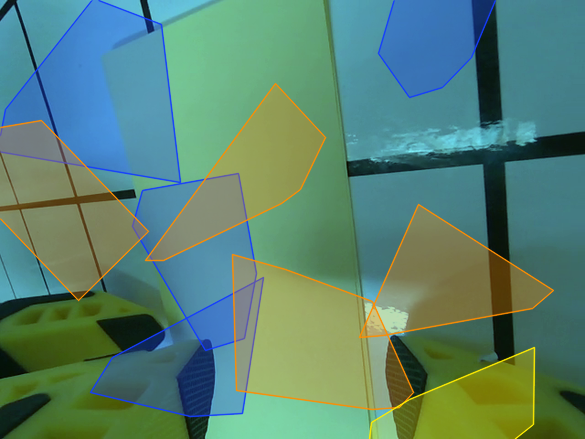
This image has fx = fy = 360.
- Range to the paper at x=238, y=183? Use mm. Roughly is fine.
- 117 millimeters
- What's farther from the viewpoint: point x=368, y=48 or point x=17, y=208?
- point x=17, y=208
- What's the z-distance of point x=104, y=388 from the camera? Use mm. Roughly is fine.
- 69 millimeters
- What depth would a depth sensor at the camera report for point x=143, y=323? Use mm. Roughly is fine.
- 153 millimeters
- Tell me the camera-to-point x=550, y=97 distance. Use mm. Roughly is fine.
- 64 millimeters
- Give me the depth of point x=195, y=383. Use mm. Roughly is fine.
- 79 millimeters
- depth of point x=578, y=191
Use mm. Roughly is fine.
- 66 millimeters
